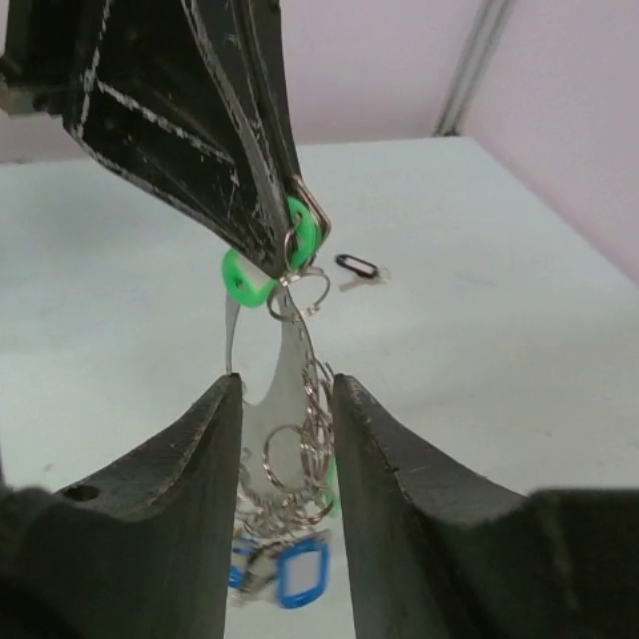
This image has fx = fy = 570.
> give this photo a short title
robot grippers handling tagged keys
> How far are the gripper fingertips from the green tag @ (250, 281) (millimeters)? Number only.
55
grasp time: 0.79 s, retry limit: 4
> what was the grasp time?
0.79 s
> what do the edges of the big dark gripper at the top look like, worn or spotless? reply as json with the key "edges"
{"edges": "worn"}
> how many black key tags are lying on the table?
just one
